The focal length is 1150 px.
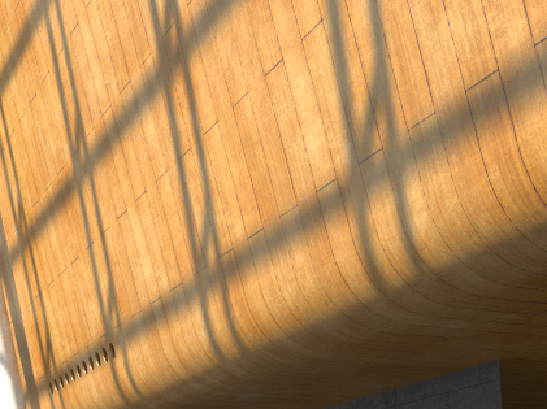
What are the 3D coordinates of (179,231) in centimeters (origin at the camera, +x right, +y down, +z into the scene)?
(-75, 23, 945)

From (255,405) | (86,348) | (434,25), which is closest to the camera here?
(434,25)

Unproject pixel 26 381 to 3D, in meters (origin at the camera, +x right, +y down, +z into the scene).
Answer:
(-3.18, 2.27, 14.89)

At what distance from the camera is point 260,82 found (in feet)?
25.6

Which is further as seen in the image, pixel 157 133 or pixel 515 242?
pixel 157 133

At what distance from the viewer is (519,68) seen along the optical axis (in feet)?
17.9

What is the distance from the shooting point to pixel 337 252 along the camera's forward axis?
283 inches

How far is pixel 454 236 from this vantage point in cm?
614

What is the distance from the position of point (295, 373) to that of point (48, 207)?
4517mm

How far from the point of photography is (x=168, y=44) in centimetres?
908

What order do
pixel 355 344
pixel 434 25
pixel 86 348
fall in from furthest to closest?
1. pixel 86 348
2. pixel 355 344
3. pixel 434 25

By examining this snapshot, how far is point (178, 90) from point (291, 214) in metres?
1.84

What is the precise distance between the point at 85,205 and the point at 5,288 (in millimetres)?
3946

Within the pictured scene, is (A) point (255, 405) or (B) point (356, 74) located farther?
(A) point (255, 405)

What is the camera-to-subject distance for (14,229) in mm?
14044

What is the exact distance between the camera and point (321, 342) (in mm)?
8053

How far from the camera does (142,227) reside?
33.5 feet

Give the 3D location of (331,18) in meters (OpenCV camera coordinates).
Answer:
(0.34, -1.04, 6.89)

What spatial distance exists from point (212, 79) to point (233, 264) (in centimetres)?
131

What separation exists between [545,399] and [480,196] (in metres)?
5.65

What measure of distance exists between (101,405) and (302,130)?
19.5ft

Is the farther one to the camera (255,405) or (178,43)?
(255,405)

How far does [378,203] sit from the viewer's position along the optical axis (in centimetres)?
668
